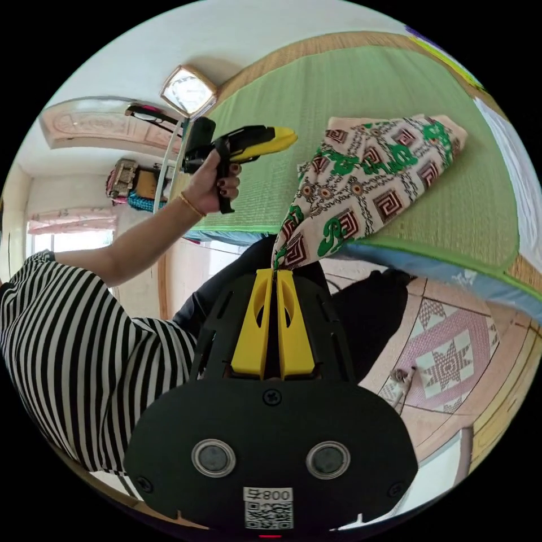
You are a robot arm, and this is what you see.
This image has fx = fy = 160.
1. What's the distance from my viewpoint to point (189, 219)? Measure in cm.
23.3 centimeters.
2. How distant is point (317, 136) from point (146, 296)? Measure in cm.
327.3 centimeters.
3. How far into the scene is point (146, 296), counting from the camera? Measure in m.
2.349 meters.
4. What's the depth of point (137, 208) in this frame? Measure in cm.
183.7 centimeters.
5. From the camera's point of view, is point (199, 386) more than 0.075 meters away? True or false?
False.
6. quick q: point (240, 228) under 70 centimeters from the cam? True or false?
True.
